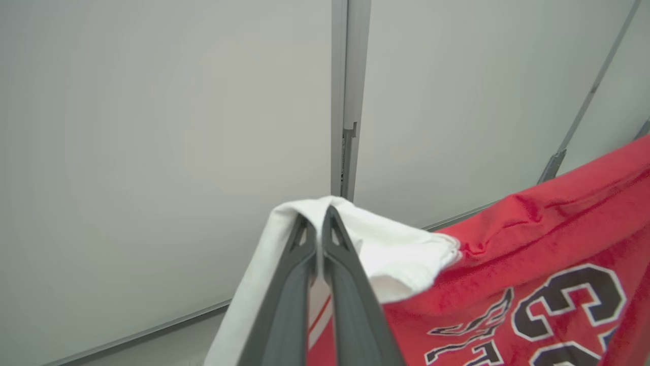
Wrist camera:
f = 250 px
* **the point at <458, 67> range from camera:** 53.9 centimeters.
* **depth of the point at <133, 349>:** 53.6 centimeters.
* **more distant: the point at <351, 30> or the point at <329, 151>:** The point at <329, 151>.
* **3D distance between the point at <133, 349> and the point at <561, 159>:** 153.8 centimeters.
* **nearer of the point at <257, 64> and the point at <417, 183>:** The point at <257, 64>.
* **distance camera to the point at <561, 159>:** 96.9 centimeters.
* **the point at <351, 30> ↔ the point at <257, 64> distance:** 16.9 centimeters.
